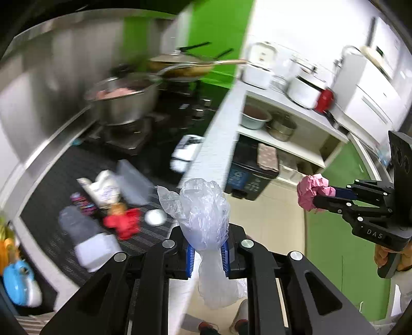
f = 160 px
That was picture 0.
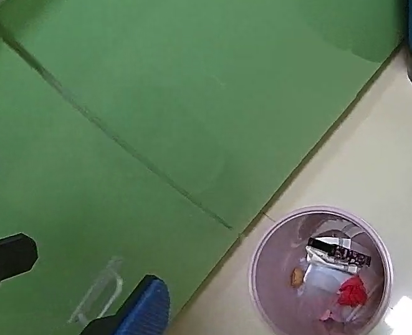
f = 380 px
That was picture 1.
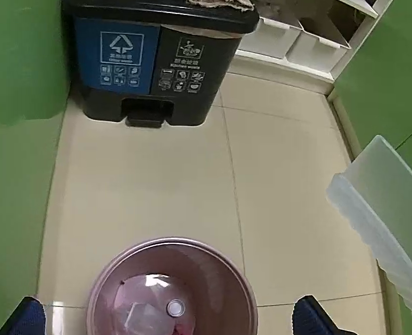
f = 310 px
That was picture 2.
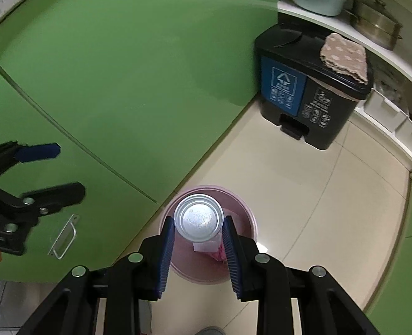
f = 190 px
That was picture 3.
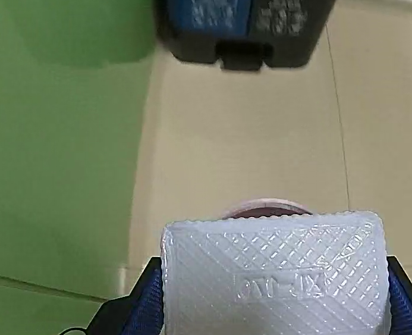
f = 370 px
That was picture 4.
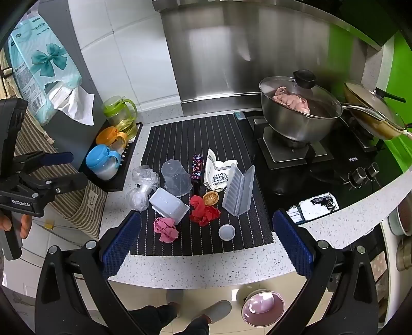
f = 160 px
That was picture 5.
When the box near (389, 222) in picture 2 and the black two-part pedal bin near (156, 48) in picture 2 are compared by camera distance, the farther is the black two-part pedal bin.
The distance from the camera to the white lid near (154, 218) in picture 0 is 29.0 centimetres.
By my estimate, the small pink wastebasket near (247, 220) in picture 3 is 37.7 centimetres from the camera.
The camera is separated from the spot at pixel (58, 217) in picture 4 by 35.8 centimetres.
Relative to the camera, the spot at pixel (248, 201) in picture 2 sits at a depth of 79.0 centimetres.
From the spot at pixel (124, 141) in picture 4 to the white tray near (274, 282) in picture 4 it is 57.9 centimetres.
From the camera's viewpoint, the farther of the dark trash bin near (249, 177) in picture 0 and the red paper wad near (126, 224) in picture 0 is the dark trash bin.
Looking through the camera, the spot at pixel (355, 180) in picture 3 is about 62.7 centimetres away.
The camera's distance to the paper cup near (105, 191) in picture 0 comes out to 29.4 centimetres.
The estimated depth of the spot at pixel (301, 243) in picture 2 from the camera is 76.7 centimetres.
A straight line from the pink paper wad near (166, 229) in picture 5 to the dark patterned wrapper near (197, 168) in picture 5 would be 16.3 centimetres long.
